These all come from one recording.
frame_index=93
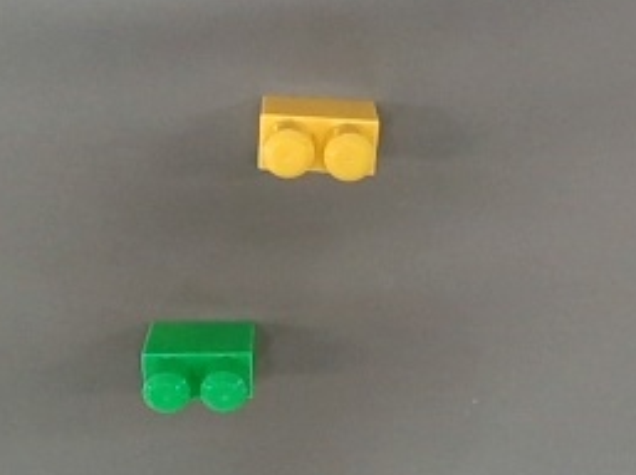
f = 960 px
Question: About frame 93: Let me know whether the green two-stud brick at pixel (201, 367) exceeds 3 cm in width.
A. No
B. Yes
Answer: B.

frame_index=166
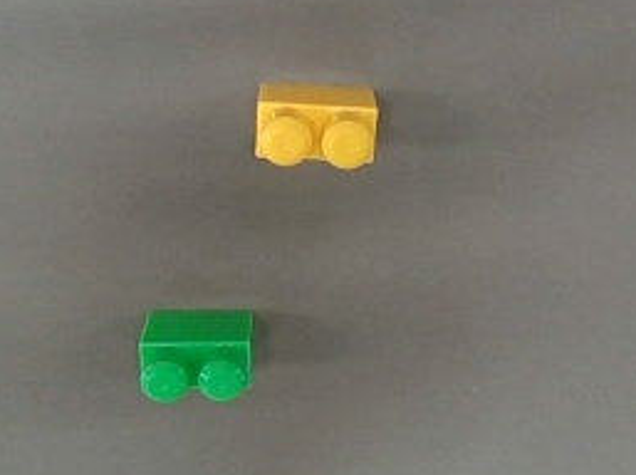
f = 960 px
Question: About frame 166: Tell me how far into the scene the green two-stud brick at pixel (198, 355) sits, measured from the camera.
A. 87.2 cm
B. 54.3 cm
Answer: B.

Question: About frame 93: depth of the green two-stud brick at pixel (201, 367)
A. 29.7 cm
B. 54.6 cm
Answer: B.

